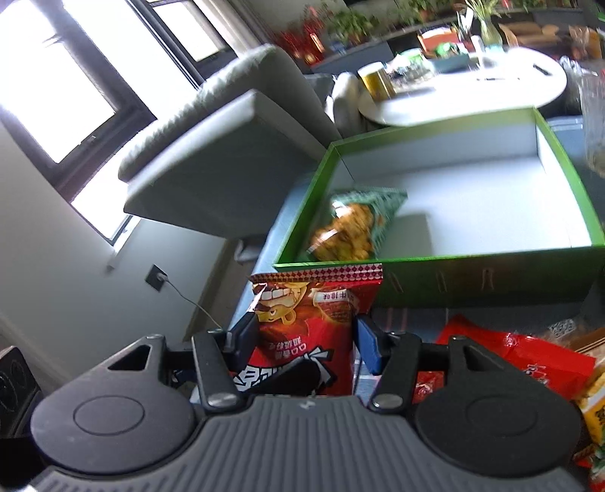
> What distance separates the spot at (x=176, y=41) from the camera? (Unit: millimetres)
Roughly 1212 mm from the viewpoint.
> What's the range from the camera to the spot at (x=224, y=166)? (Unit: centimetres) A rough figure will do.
Somewhere near 52 cm.
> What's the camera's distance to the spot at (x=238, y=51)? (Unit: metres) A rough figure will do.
I'd say 1.62 m.
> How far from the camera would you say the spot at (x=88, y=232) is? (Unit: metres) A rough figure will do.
Approximately 0.75 m.
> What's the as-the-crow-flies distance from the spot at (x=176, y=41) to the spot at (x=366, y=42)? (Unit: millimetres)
About 1317 mm, straight-line.
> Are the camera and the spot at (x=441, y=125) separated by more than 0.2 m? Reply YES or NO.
YES
